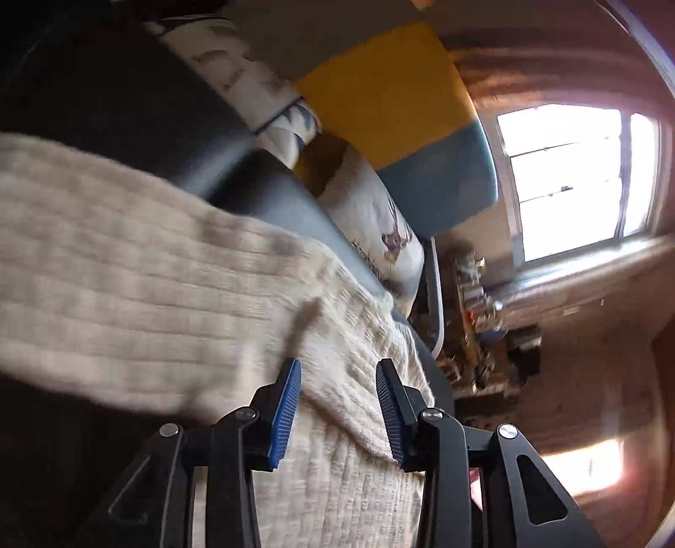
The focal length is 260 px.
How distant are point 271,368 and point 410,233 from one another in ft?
2.45

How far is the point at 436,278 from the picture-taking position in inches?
34.59

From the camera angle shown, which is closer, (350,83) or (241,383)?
(241,383)

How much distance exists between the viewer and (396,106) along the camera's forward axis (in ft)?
1.92

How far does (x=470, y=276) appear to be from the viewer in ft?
4.11

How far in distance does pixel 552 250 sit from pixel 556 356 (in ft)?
5.24

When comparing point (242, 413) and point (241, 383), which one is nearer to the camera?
point (242, 413)

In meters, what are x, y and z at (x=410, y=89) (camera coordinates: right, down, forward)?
(0.208, -0.587, 0.544)

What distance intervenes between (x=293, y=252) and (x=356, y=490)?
250mm

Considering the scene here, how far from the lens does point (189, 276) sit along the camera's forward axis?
147 mm

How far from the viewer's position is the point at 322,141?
2.148ft

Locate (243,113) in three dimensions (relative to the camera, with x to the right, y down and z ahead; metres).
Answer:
(-0.171, -0.331, 0.365)

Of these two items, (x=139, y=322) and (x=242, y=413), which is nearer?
(x=242, y=413)

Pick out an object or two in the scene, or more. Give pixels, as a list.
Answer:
- bright window (573, 185)

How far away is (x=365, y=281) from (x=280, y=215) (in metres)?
0.16

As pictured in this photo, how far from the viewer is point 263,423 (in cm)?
7.5

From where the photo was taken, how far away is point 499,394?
2.32 meters

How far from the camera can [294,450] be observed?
175mm
